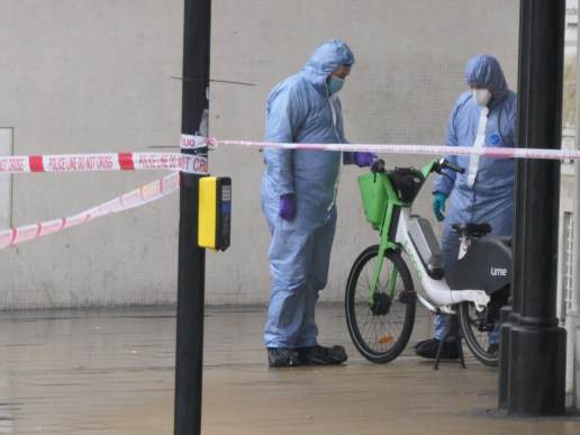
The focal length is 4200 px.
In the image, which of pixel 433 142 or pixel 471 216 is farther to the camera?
pixel 433 142

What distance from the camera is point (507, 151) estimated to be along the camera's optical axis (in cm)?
2028

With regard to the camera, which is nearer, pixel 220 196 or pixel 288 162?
pixel 220 196

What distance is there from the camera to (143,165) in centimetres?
1846

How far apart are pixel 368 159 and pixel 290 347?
1.34 m

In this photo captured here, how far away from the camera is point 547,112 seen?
2164cm

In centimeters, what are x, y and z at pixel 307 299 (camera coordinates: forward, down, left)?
(2742, 54, -11)

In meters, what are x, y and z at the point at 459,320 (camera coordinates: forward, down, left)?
(27.15, 0.67, -1.09)

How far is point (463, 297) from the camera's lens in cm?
2667

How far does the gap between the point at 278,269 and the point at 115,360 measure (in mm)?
1274

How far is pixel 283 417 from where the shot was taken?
21860mm

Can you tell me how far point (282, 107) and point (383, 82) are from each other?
26.4 ft

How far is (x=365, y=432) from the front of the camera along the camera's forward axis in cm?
2077

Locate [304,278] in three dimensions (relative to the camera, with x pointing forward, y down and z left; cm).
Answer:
(2731, 39, -9)

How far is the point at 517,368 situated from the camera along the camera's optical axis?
21767 millimetres

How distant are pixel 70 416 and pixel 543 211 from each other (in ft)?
8.73

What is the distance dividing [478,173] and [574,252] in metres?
5.31

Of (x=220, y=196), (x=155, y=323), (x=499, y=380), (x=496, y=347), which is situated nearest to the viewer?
(x=220, y=196)

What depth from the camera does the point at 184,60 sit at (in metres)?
16.4

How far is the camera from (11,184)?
109 ft

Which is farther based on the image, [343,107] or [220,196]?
[343,107]

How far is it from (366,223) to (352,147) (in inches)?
507

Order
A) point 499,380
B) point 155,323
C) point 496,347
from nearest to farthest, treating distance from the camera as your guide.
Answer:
point 499,380 < point 496,347 < point 155,323
